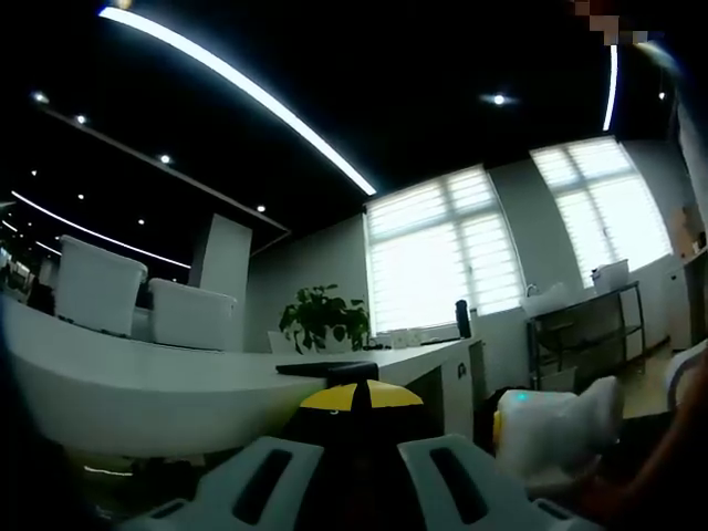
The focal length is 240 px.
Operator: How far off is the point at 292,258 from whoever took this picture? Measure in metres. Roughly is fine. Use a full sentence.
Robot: The point at 292,258 is at a depth of 4.2m.
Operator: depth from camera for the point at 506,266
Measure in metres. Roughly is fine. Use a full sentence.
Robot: The distance between the camera and the point at 506,266 comes out to 2.3m.
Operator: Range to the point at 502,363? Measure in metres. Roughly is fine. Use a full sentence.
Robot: Along the camera's viewing axis, the point at 502,363 is 2.0m out.
